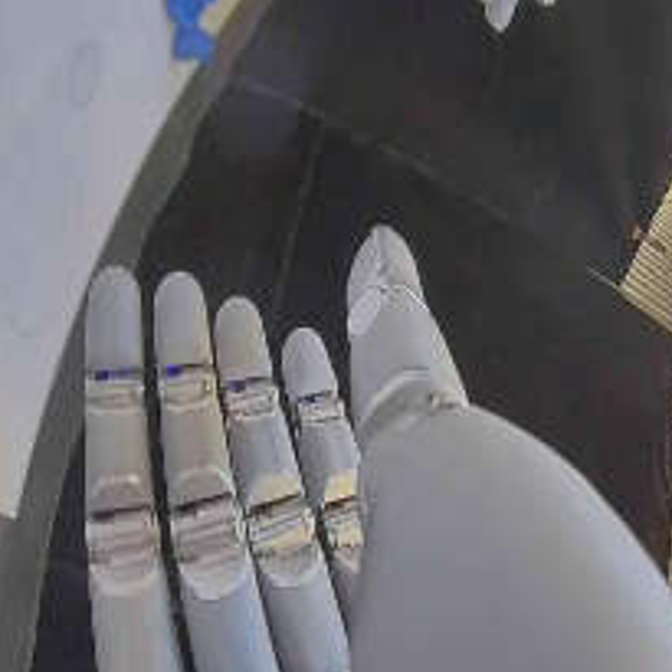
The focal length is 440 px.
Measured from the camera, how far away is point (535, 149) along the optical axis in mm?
993

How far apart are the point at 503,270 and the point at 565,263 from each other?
236mm

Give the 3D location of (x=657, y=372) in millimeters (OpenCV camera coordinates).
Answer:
(979, 65, 1116)

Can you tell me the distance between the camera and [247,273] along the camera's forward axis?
33.90 inches

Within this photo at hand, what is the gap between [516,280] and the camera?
3.433 feet

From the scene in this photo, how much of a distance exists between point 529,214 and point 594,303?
285 millimetres

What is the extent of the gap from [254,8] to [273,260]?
1.592 feet

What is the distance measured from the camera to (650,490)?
975mm

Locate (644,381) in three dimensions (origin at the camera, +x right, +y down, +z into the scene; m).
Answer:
(0.898, 0.088, 1.082)

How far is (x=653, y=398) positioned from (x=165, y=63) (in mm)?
1359

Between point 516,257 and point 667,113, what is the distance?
20.42 inches

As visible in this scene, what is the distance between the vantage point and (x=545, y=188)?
1.049m

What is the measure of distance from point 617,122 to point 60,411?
118.8cm

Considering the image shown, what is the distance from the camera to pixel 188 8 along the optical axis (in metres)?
0.232

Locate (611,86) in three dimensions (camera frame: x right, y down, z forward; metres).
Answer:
(0.627, -0.510, 0.874)

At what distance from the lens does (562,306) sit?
106.9cm

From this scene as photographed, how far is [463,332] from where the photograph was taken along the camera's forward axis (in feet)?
3.145

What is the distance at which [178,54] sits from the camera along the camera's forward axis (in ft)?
0.863
